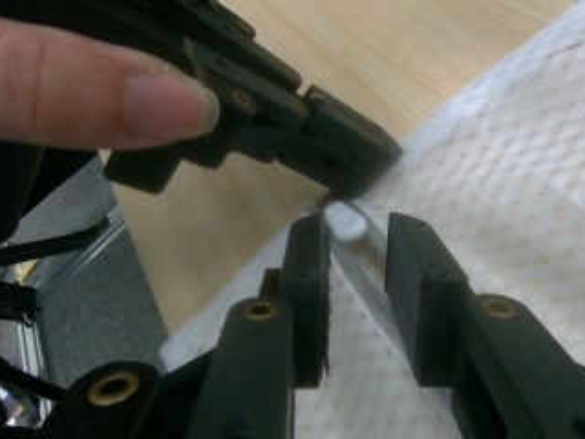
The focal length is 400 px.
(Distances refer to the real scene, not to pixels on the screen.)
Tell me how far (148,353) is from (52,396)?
698mm

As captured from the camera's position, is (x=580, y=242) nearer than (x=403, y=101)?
Yes

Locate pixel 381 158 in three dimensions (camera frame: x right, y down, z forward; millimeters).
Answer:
(30, -21, 134)

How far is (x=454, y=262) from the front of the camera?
0.241 ft

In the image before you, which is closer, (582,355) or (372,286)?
(582,355)

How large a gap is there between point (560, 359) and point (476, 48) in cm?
13.9

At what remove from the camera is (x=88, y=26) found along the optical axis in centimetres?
8.7

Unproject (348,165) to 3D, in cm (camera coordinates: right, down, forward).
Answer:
(1.9, -1.8, 13.3)

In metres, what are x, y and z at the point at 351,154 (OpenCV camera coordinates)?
(0.020, -0.021, 0.131)

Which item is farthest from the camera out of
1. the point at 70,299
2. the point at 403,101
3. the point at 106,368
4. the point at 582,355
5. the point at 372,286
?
the point at 70,299

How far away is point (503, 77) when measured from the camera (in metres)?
0.137

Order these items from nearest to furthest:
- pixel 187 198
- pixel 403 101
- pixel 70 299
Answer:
pixel 403 101, pixel 187 198, pixel 70 299

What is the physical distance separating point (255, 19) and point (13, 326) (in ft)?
4.625

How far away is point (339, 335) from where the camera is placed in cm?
13.4

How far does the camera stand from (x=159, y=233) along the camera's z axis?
200 millimetres

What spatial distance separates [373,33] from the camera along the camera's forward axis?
0.182m

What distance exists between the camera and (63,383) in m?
1.113

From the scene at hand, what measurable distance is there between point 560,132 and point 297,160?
8.6cm

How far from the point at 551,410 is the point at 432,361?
2.8cm

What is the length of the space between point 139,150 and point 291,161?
0.045 meters

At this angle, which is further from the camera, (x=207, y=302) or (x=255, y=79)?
(x=207, y=302)

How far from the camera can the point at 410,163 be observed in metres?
0.145

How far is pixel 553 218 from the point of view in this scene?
0.117 meters
